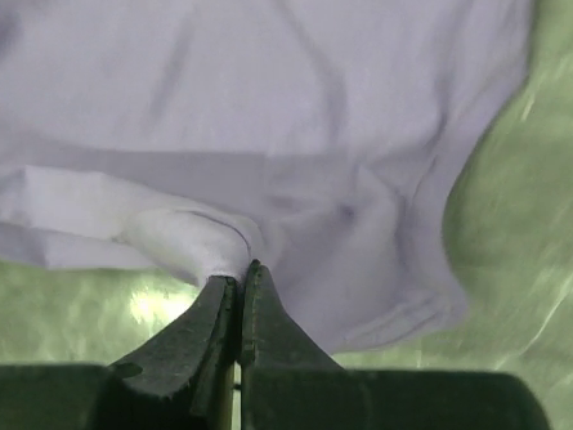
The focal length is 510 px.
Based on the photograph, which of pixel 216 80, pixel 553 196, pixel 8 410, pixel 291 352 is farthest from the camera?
pixel 216 80

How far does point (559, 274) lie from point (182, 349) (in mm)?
307

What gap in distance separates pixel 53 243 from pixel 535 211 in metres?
0.36

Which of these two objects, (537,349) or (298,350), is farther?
(537,349)

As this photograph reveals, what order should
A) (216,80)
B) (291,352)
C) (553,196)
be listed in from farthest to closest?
1. (216,80)
2. (553,196)
3. (291,352)

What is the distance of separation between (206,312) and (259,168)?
0.911ft

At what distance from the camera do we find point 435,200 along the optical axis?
1.123 feet

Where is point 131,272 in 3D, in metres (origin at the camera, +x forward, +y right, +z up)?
(0.408, -0.126, -0.047)

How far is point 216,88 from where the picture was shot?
1.276ft

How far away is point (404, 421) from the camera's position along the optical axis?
32mm

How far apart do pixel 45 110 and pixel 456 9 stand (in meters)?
0.34

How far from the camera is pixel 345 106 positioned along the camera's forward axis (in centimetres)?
36.1

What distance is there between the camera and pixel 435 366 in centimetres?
34.5

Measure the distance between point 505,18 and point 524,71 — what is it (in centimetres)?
3.7

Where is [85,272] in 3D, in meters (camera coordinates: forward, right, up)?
(0.419, -0.170, -0.048)

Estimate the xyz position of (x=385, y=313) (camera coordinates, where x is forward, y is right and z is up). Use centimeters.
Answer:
(33.8, 6.5, -6.5)

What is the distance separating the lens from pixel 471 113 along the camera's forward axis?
34.0cm

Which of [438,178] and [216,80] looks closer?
[438,178]

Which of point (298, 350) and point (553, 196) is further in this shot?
point (553, 196)

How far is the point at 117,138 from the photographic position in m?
0.41

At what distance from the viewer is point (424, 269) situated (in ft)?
1.12

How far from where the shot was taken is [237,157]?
1.254 feet

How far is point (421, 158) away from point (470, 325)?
11.5 centimetres
